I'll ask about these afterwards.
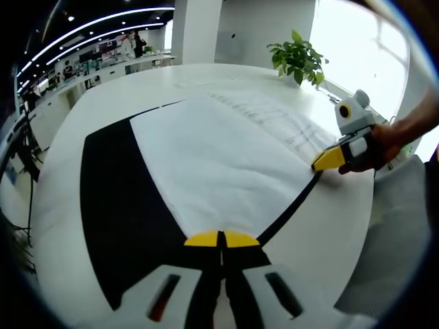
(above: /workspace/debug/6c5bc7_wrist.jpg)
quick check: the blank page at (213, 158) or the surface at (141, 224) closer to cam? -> The surface at (141, 224).
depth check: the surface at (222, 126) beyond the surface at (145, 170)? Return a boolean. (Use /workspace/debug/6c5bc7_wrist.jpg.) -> True
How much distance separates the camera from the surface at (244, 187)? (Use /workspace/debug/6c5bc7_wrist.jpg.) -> 15.7 cm.
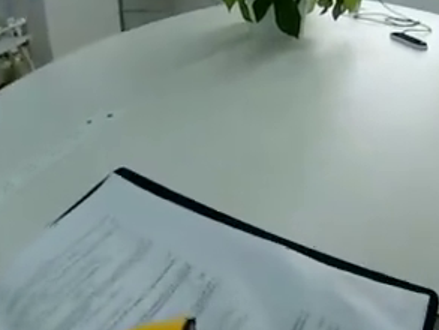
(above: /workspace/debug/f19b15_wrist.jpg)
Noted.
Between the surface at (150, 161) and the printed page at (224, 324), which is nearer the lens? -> The printed page at (224, 324).
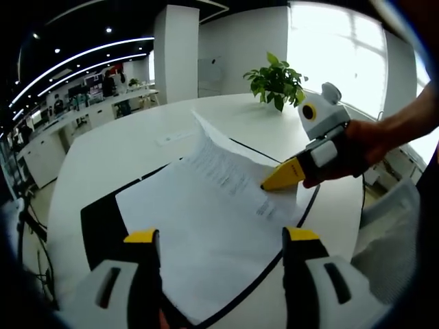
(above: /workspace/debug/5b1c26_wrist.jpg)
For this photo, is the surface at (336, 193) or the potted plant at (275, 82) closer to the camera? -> The surface at (336, 193).
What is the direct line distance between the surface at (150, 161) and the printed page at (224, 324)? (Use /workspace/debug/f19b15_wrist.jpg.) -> 20.9 cm.
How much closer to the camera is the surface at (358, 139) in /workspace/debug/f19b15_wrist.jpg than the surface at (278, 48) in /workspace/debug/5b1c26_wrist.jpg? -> 144.2 cm.
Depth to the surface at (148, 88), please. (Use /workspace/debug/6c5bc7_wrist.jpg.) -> 39.7 cm.
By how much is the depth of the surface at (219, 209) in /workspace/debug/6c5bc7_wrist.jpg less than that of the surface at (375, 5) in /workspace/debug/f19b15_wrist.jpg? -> 113.2 cm.
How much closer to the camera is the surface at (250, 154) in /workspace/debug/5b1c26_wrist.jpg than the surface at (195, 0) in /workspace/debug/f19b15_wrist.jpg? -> 229.6 cm.
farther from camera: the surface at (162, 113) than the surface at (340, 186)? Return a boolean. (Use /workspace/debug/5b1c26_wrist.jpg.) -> True
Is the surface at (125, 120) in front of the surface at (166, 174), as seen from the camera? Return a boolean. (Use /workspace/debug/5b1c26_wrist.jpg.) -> False
